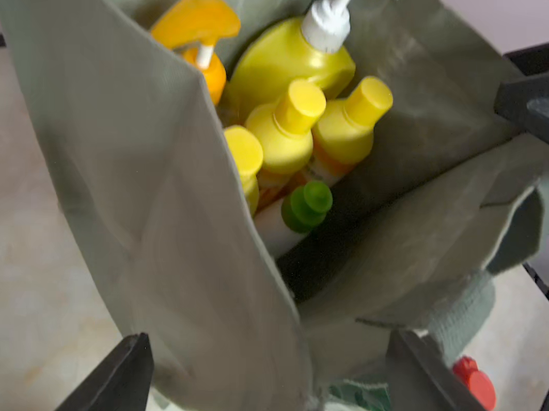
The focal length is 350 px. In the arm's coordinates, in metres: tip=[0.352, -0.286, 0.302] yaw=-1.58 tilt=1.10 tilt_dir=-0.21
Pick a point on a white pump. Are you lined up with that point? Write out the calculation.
White pump: pixel (326, 26)
Where the gripper would land if it went straight down: (157, 393)
Offset right in the picture ≈ 0.063 m
Offset up in the picture ≈ 0.213 m
Picture right, in the arm's axes = (cos(yaw), sin(yaw)) = (cos(-1.58), sin(-1.58)) = (-0.009, -1.000)
Picture up, in the arm's axes = (-sin(yaw), cos(yaw)) = (1.000, -0.009)
Move = offset right * picture right + offset up * picture up = 0.063 * (-0.009, -1.000) + 0.213 * (1.000, -0.009) = (0.212, -0.065) m
New position = tip + move = (0.352, -0.286) + (0.212, -0.065) = (0.564, -0.351) m
Distance to move = sqrt(0.212^2 + (-0.065)^2) = 0.222 m
Lined up (within 0.02 m)? 0.222 >= 0.02, so no
